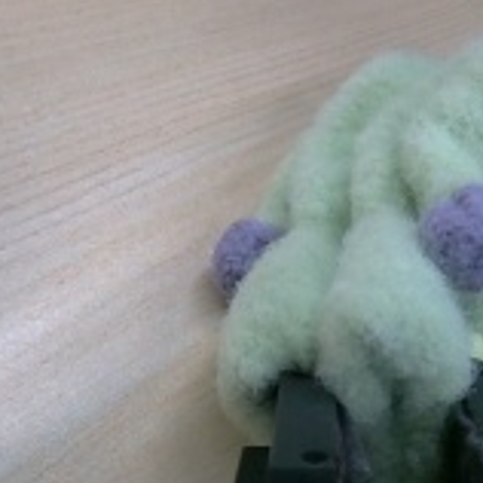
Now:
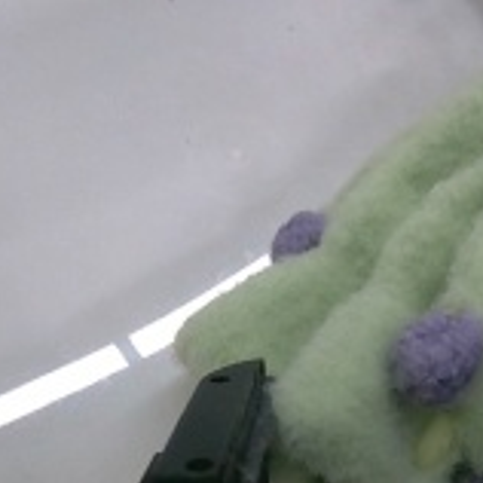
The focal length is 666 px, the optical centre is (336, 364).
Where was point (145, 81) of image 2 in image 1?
out of view
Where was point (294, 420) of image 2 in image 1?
moved
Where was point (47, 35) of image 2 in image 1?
out of view
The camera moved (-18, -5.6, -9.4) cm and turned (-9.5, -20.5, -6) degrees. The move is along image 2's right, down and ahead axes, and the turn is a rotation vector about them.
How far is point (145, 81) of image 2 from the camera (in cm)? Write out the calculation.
Same point in image 1: out of view, so can't triangulate
Depth by eye ≈ 16.7 cm
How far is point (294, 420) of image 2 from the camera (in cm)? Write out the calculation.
Same point in image 1: it moved, so can't triangulate
Depth by eye ≈ 9.3 cm
